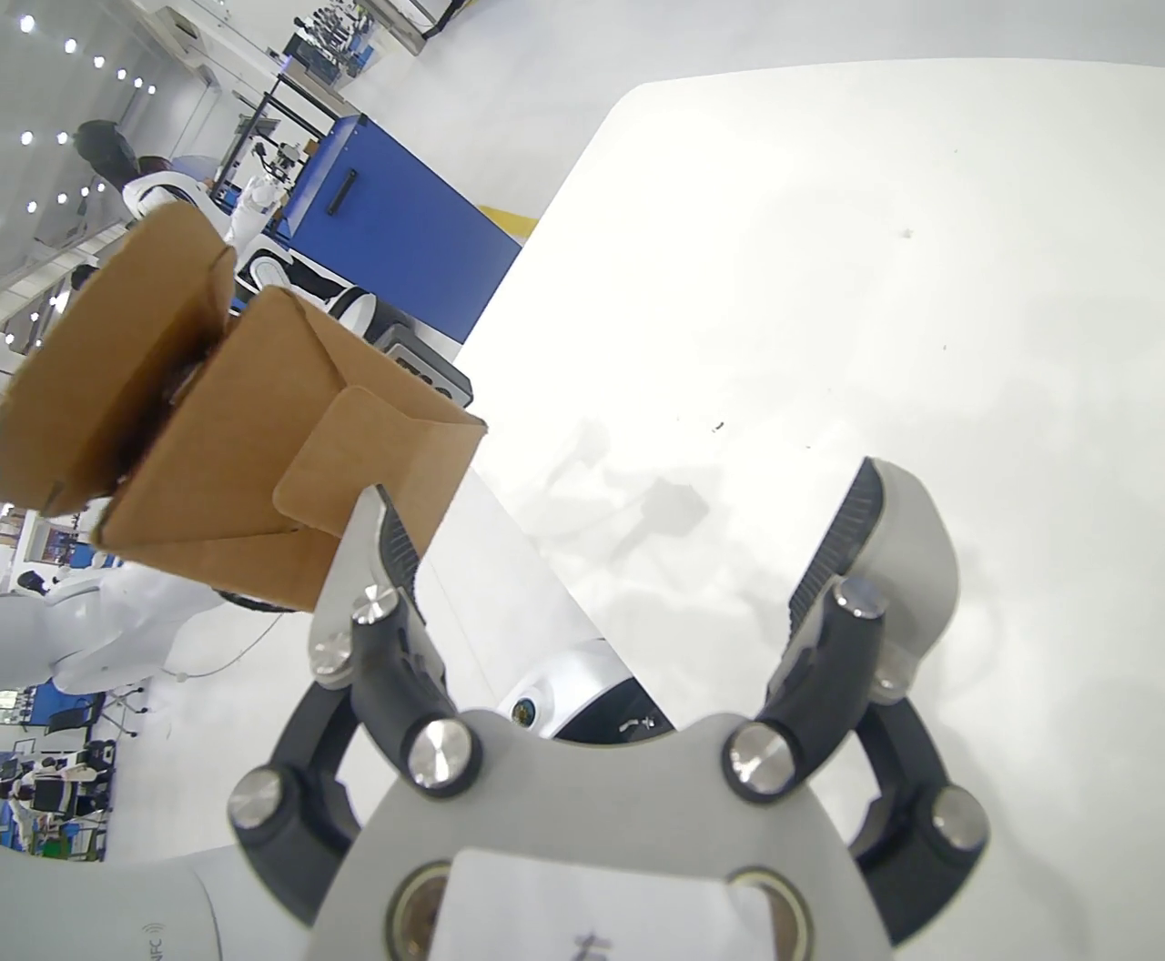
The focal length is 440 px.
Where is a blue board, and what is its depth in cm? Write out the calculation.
Location: (366, 211)
Opposite edges: (364, 288), (434, 174)
Span in pixels = sqrt((434 - 364)**2 + (288 - 174)**2) = 134 px
Real span ~ 38.2 cm
Depth = focal length * real span / span in pixels = 440 * 38.2 / 134 = 125.4 cm
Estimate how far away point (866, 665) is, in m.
0.068
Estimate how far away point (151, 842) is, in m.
2.726
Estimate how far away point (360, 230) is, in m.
1.178
